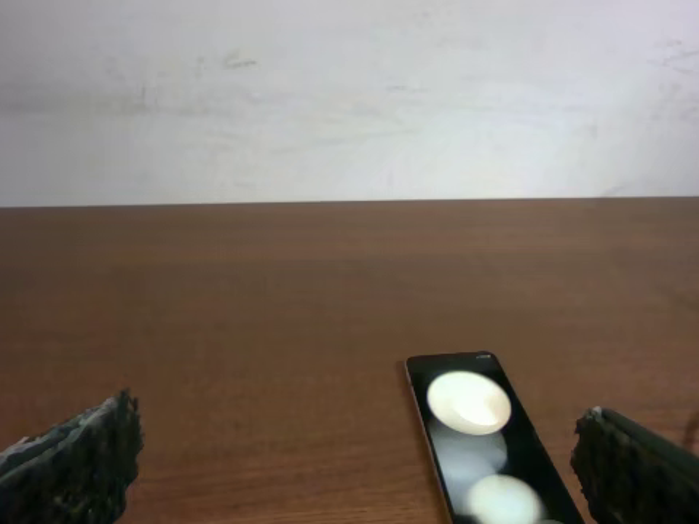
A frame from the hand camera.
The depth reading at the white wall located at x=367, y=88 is 56 cm.
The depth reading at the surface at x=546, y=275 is 48 cm.
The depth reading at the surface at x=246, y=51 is 53 cm.
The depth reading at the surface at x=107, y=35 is 51 cm.
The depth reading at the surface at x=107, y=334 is 38 cm.
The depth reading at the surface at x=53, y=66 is 52 cm.
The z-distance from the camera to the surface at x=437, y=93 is 57 cm.
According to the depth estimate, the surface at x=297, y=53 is 53 cm from the camera.
